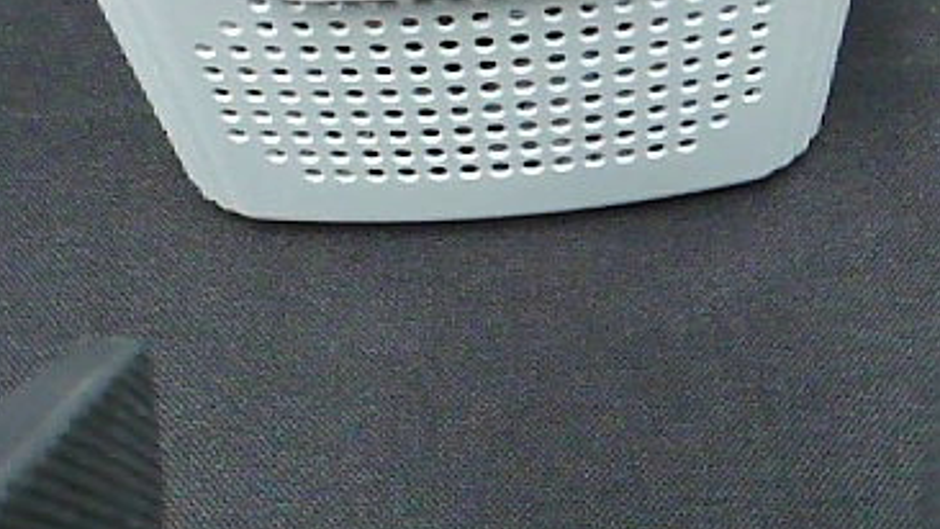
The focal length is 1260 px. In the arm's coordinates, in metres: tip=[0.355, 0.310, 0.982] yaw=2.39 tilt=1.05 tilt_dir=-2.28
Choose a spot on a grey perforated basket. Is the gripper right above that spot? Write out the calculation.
Grey perforated basket: pixel (494, 86)
Spot straight below the gripper: below the image
Gap right in the image: about -0.021 m
Gap up in the image: about 0.194 m
Image right, in the arm's axes = (cos(yaw), sin(yaw)) = (cos(2.39), sin(2.39)) = (-0.731, 0.683)
Image up, in the arm's axes = (-sin(yaw), cos(yaw)) = (-0.683, -0.731)
Move = gap right * image right + gap up * image up = -0.021 * (-0.731, 0.683) + 0.194 * (-0.683, -0.731) = (-0.117, -0.156) m
Target = tip + move = (0.355, 0.310) + (-0.117, -0.156) = (0.238, 0.154) m
Length of the move = sqrt((-0.117)^2 + (-0.156)^2) = 0.195 m
Lined up (within 0.02 m)? 0.195 >= 0.02, so no
